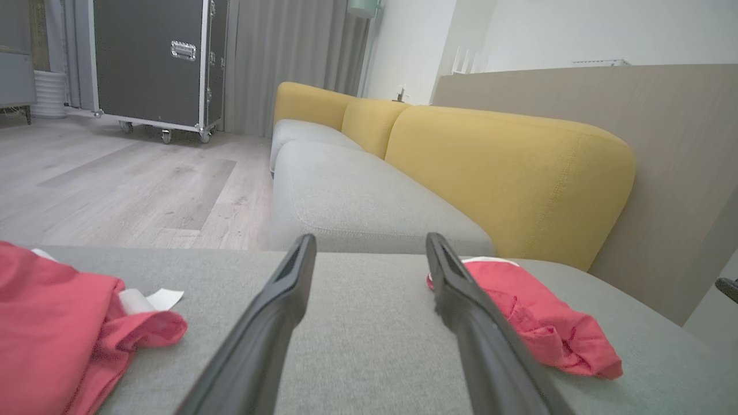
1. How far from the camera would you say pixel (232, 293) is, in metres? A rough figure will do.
About 0.28 m.
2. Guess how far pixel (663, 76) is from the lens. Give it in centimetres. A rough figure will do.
Estimated at 73 cm.
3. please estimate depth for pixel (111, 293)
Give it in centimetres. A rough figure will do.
Approximately 21 cm.
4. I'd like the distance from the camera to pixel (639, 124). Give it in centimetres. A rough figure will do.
About 78 cm.
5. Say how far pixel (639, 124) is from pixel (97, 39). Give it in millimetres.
It comes to 2896 mm.
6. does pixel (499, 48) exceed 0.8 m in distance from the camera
yes
